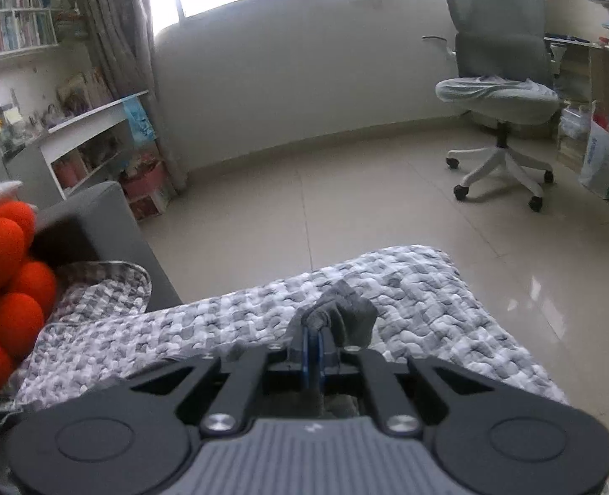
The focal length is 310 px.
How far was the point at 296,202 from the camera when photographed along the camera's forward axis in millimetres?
1486

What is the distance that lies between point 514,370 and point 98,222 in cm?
72.9

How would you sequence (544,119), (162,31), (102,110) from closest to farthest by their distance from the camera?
(544,119) → (102,110) → (162,31)

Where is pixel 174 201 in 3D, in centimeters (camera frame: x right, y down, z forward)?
(-85.0, -30.3, 190.0)

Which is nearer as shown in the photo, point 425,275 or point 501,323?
point 425,275

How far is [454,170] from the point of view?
141.2 cm

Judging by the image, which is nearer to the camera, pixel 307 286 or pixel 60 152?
pixel 307 286

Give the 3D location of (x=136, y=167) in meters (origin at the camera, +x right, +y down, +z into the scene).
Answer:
(-1.044, -0.499, 1.684)

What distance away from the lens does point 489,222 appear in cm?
102.9

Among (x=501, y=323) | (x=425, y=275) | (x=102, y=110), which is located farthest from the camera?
(x=102, y=110)

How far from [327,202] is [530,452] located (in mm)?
1404

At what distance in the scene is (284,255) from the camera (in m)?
1.177

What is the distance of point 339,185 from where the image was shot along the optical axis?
5.006 feet

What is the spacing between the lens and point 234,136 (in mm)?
1944

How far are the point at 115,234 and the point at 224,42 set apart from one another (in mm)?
1583

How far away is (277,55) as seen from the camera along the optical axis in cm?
166.7

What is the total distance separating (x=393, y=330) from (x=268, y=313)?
0.141 meters

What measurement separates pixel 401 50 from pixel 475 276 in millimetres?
1602

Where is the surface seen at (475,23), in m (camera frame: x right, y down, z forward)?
(0.798, -1.070, 1.015)

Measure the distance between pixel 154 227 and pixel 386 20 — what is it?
1939mm

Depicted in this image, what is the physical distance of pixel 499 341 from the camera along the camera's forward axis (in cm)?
25.0

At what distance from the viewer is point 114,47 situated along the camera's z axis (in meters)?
1.349
